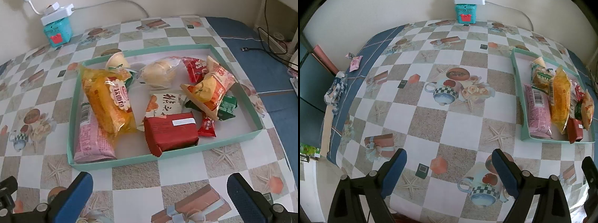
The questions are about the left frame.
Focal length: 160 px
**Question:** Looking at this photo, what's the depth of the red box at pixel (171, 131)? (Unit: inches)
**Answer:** 7.8 in

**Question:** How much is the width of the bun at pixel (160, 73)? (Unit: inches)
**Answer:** 2.0 in

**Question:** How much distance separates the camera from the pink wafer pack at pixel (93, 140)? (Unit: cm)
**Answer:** 20.4 cm

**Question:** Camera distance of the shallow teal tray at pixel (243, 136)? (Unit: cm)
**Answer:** 21.7 cm

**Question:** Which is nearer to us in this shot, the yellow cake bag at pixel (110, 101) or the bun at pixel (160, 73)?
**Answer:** The yellow cake bag

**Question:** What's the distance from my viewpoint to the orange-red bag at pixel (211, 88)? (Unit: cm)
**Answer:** 20.6 cm

